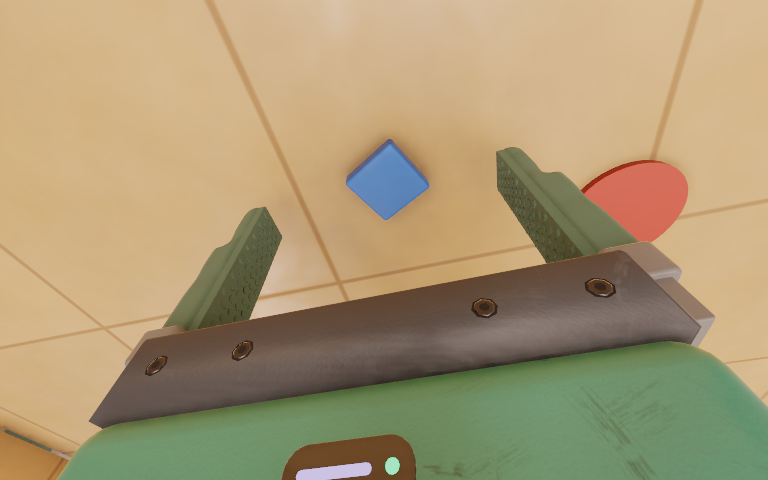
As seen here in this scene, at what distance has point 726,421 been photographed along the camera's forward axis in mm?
37

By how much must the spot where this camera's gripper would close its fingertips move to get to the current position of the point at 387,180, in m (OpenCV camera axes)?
(0.004, -0.011, 0.016)

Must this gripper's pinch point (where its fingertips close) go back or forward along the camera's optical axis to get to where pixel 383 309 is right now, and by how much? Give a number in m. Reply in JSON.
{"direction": "back", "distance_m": 0.087}

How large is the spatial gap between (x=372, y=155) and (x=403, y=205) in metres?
0.033

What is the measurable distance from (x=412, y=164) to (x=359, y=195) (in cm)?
3.3

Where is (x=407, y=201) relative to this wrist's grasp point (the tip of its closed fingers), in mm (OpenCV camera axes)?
(15, -1, 24)

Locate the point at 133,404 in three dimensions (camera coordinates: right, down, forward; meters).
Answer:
(-0.050, 0.033, 0.061)

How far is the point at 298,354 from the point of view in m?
0.061

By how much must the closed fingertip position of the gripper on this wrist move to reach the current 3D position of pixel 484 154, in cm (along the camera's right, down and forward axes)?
(5.7, -2.6, 1.9)

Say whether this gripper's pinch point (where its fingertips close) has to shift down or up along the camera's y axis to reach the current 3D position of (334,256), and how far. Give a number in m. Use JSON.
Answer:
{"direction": "down", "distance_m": 0.032}

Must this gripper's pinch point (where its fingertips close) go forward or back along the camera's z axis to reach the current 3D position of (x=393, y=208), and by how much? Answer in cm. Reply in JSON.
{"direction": "forward", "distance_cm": 2.7}

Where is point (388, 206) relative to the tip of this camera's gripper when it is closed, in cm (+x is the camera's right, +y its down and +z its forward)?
(0.4, 0.2, 2.6)

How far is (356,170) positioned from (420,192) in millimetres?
37

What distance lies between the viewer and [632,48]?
0.141 meters

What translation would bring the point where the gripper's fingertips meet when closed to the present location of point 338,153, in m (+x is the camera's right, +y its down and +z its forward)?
(-0.023, -0.026, 0.017)

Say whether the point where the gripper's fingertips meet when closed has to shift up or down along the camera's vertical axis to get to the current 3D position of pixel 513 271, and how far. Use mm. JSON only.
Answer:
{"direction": "down", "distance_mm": 27}

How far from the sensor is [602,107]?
0.513ft

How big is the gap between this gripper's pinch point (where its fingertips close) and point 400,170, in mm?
23

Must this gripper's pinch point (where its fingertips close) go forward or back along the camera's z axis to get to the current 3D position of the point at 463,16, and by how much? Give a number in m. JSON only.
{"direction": "back", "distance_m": 0.018}

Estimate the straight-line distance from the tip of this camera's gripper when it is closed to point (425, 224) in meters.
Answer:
0.055
